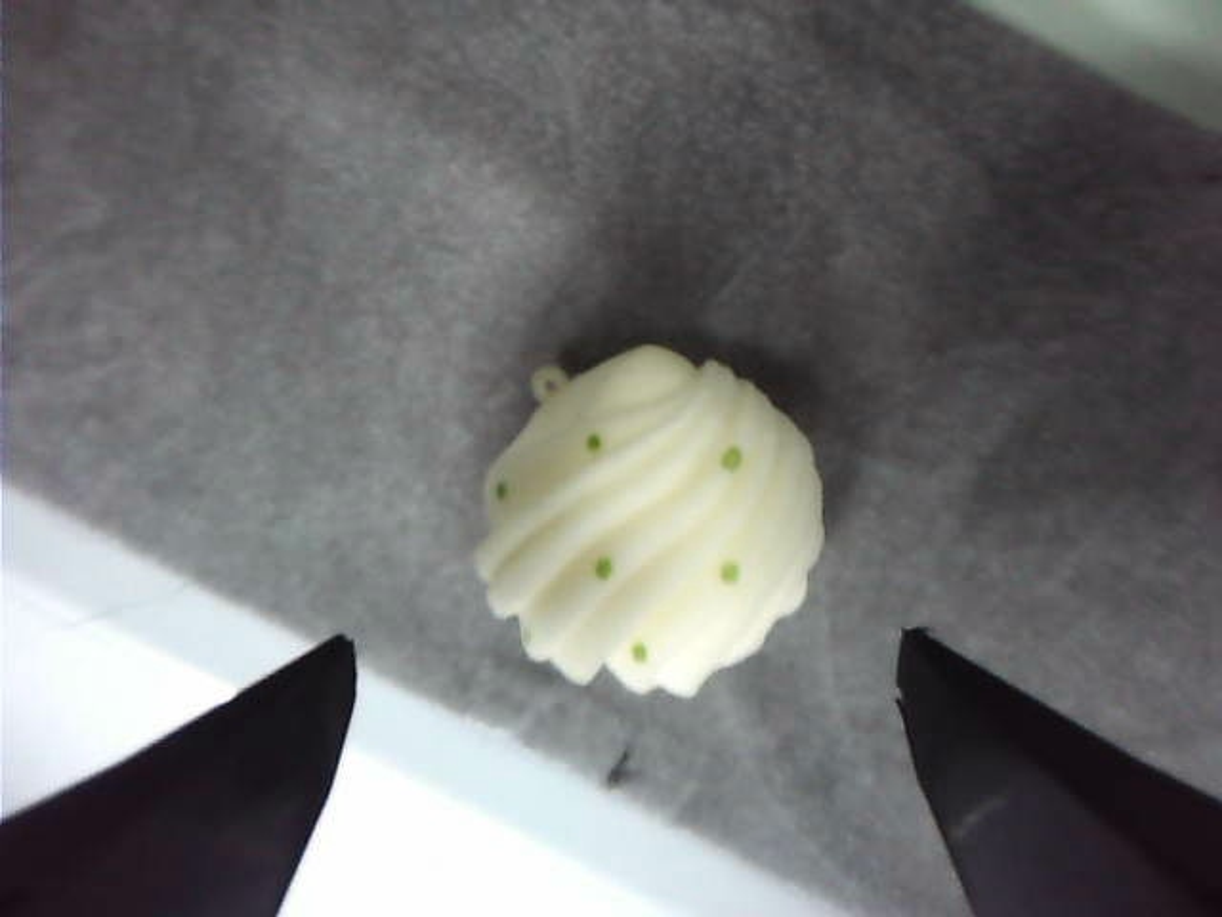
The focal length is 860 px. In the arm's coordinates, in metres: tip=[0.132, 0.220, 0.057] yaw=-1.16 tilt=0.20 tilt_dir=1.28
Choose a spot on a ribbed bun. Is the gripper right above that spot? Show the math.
Ribbed bun: at (653, 518)
Where the gripper would land: (642, 632)
Gap right in the image ≈ 0.001 m
Gap up in the image ≈ 0.018 m
Image right, in the arm's axes = (cos(yaw), sin(yaw)) = (cos(-1.16), sin(-1.16)) = (0.399, -0.917)
Image up, in the arm's axes = (-sin(yaw), cos(yaw)) = (0.917, 0.399)
Move = gap right · image right + gap up · image up = 0.001 · (0.399, -0.917) + 0.018 · (0.917, 0.399) = (0.017, 0.006) m
Target = tip + move = (0.132, 0.220) + (0.017, 0.006) = (0.149, 0.226) m
Length of the move = √(0.017² + 0.006²) = 0.018 m
Lined up (within 0.02 m)? 0.018 < 0.02, so yes
